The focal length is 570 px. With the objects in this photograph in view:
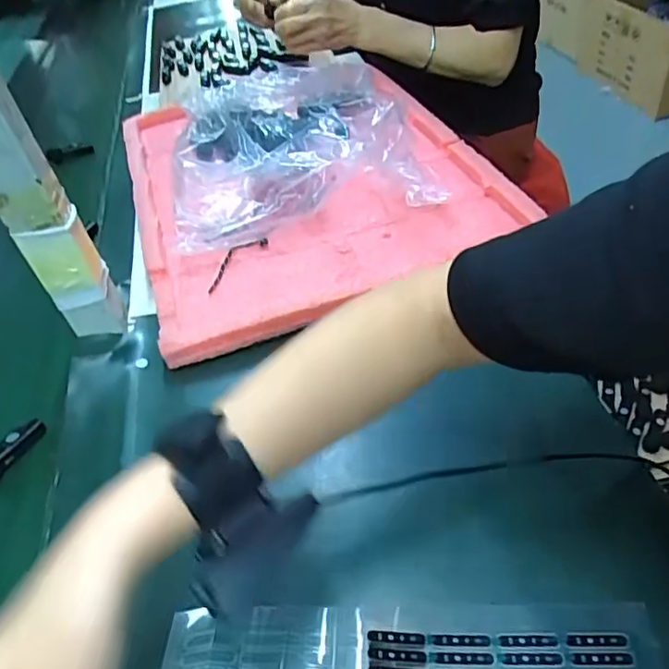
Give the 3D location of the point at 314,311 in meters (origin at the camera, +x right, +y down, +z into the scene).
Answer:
(-0.017, -0.020, 0.490)

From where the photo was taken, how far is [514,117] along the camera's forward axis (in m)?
1.023

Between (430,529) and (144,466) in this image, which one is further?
(430,529)

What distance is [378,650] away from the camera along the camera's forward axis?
1.020 feet

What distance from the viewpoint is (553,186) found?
1127 mm

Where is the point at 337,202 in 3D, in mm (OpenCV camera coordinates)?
(3, -137, 588)

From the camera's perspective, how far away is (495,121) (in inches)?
39.34

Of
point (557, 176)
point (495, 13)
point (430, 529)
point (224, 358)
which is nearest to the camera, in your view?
point (430, 529)

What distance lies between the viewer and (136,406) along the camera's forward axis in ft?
1.578

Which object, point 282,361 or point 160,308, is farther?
point 160,308

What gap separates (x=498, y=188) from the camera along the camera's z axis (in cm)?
58.5

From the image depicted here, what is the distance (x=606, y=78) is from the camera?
6.807 feet

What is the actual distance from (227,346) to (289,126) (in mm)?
354

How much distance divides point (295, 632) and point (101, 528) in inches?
5.81

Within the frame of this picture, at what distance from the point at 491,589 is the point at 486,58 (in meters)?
0.753

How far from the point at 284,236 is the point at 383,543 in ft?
1.068

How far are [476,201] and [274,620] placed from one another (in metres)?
0.449

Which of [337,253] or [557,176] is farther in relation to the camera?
[557,176]

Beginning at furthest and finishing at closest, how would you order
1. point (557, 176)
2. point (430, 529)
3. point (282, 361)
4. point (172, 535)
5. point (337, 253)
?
point (557, 176) > point (337, 253) > point (430, 529) > point (282, 361) > point (172, 535)

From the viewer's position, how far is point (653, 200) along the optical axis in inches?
9.04

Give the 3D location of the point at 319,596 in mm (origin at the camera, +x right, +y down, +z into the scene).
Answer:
(-9, 156, 337)

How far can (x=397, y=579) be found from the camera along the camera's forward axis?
34.7 centimetres
